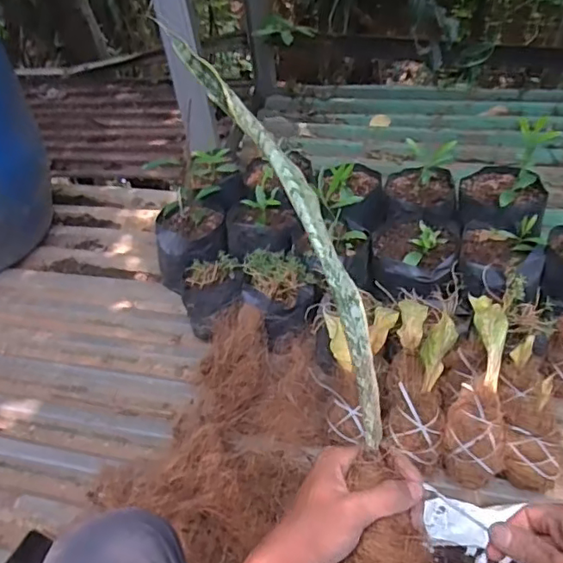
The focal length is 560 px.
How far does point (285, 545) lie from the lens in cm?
40.3

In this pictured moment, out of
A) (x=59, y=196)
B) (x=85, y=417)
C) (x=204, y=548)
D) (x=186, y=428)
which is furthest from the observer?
(x=59, y=196)

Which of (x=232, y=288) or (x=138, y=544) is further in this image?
(x=232, y=288)

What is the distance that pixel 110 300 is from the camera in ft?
3.876

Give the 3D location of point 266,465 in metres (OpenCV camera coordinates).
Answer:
(-0.021, 0.254, 0.772)

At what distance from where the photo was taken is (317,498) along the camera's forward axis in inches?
16.39

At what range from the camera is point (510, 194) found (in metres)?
1.040

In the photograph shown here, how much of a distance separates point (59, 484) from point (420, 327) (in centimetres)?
63.0

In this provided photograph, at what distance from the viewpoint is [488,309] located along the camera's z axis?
0.837 m

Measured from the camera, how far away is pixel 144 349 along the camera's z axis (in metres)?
1.075

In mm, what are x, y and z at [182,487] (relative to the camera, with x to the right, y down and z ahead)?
(-137, 284, 768)

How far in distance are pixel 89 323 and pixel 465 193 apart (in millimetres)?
793

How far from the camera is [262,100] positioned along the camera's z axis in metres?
1.733

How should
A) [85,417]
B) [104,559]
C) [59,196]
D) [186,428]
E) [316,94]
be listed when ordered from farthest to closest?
1. [316,94]
2. [59,196]
3. [85,417]
4. [186,428]
5. [104,559]

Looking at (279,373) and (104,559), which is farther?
(279,373)

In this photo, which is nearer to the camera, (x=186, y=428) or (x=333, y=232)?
(x=186, y=428)

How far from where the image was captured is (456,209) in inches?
41.88

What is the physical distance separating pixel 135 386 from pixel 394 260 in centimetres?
51.6

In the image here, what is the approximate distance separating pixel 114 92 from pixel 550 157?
4.480ft

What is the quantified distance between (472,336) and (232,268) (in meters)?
0.444

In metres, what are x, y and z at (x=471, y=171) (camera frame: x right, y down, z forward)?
(0.375, -0.217, 1.102)

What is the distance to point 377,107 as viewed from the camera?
1.641m

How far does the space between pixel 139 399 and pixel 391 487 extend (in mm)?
682
